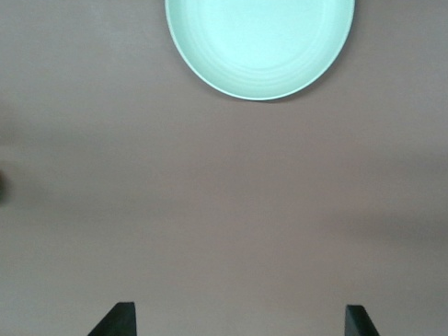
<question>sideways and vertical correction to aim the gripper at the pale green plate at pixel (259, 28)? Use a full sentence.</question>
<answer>The end effector points straight at the pale green plate at pixel (259, 28) after shifting 0 centimeters right and 22 centimeters up.</answer>
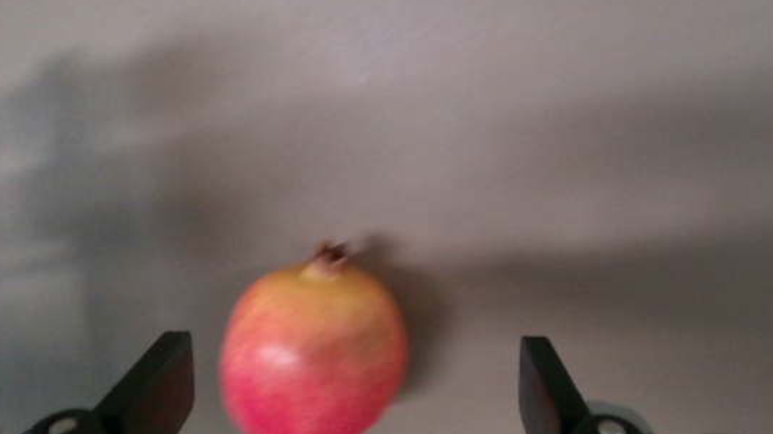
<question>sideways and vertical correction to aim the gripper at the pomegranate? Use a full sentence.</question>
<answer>The end effector points straight at the pomegranate after shifting 2 centimeters left and 3 centimeters down.</answer>
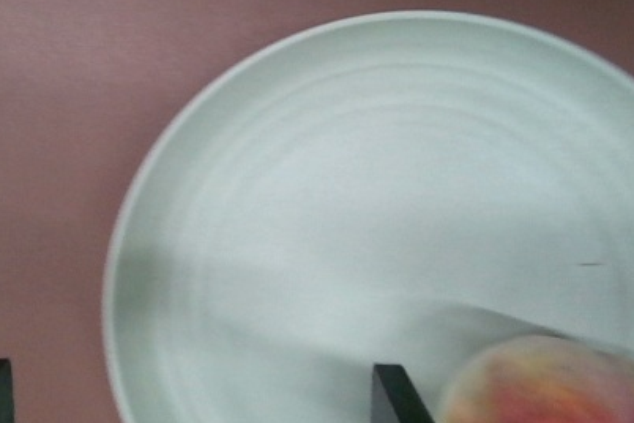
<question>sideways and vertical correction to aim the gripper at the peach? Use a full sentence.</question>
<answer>The end effector points straight at the peach after shifting 12 centimeters right and 3 centimeters down.</answer>
